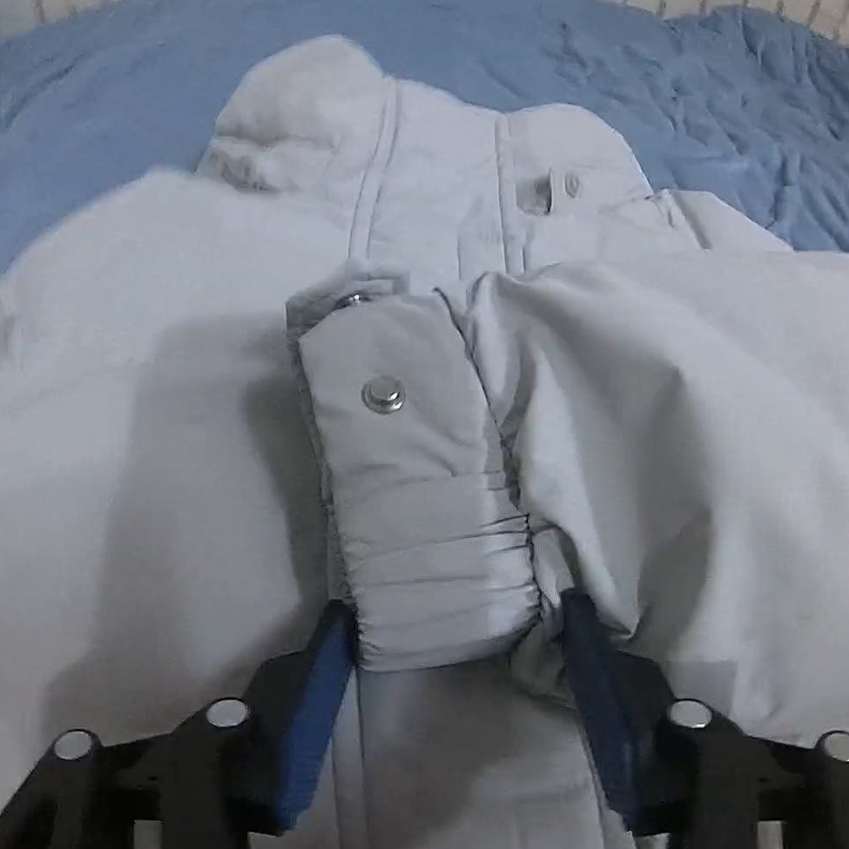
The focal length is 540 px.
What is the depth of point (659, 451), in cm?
10.9
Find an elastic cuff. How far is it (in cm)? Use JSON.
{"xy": [405, 448], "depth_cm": 11.0}
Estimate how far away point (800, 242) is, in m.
0.30
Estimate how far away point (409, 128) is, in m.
0.19
